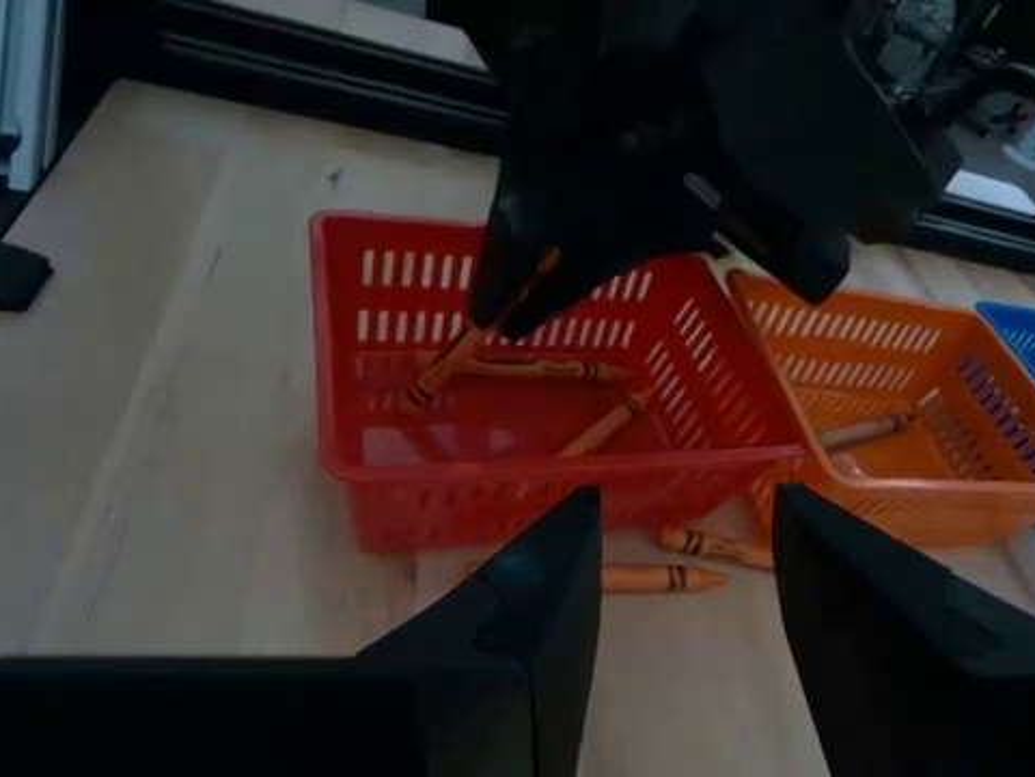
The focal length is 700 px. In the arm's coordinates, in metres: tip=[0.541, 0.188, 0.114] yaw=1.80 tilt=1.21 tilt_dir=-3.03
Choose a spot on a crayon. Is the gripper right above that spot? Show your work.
Crayon: at (449, 363)
Spot straight below the gripper: below the image
Offset right in the image ≈ -0.046 m
Offset up in the image ≈ 0.132 m
Image right, in the arm's axes = (cos(yaw), sin(yaw)) = (cos(1.80), sin(1.80)) = (-0.227, 0.974)
Image up, in the arm's axes = (-sin(yaw), cos(yaw)) = (-0.974, -0.227)
Move = offset right × image right + offset up × image up = -0.046 × (-0.227, 0.974) + 0.132 × (-0.974, -0.227) = (-0.118, -0.075) m
Goal = tip + move = (0.541, 0.188) + (-0.118, -0.075) = (0.423, 0.113) m
Length of the move = √((-0.118)² + (-0.075)²) = 0.140 m
Lined up (within 0.02 m)? 0.140 ≥ 0.02, so no
